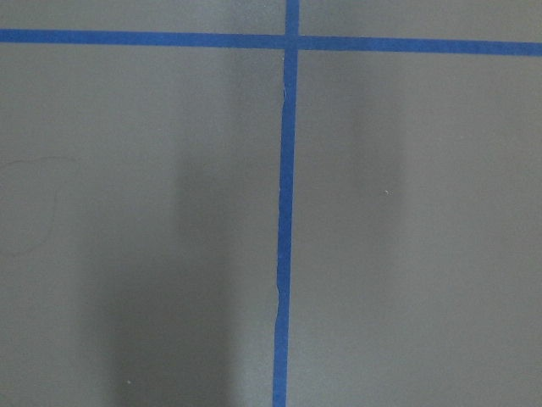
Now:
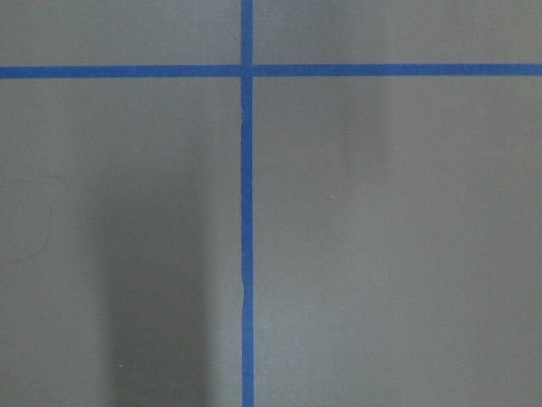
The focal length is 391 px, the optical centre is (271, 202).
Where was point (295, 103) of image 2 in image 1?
[345, 82]
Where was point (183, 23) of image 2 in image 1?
out of view
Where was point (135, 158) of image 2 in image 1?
[157, 138]
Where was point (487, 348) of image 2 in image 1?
out of view
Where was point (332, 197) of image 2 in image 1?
[385, 191]
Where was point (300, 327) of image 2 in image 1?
[342, 343]
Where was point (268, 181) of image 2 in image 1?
[311, 170]
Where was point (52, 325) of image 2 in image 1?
[51, 331]
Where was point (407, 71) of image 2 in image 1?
[475, 50]
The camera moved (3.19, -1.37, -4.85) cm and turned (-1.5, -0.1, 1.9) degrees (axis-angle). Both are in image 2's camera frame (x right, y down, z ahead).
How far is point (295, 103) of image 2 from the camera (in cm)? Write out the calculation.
In image 1: (345, 82)
Lens distortion: small
Corrected for the turn = (345, 82) rotated by (1.5, 0.1, -1.9) degrees = (342, 68)
Shift in x = 342 − 295 = 47 px
Pixels from centre = 342 − 271 = 71 px
Depth = (focal length × move right − pixels from centre × move ahead) ÷ shift = (391 × 3.19 − 71 × (-4.85)) ÷ 47 = (1247.29 − (-344.35)) ÷ 47 = 1591.64 ÷ 47 = 33.9 cm
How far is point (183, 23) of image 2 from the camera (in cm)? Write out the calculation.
In image 1: out of view, so can't triangulate
Estimated depth ≈ 33.4 cm
